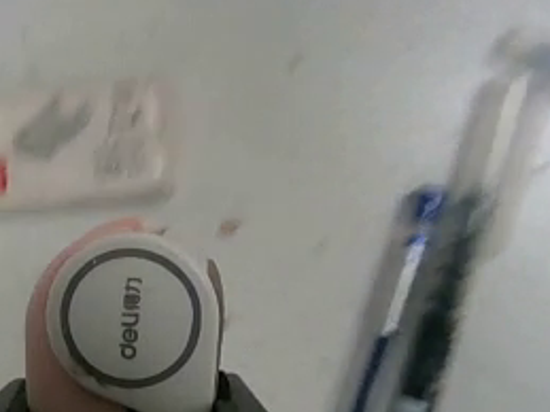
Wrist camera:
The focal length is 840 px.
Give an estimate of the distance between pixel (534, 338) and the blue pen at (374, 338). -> ~39 millimeters
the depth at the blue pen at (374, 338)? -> ~219 millimeters
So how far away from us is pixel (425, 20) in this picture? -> ~227 millimeters
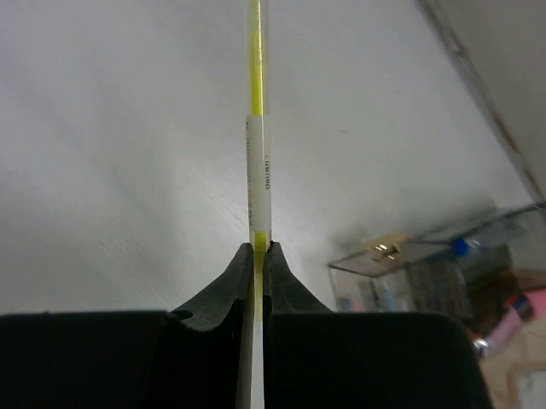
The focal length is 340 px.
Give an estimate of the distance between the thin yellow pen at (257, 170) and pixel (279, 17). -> ~226 millimeters
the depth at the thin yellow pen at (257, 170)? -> ~120 millimeters
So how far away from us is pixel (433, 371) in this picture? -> ~30 millimeters
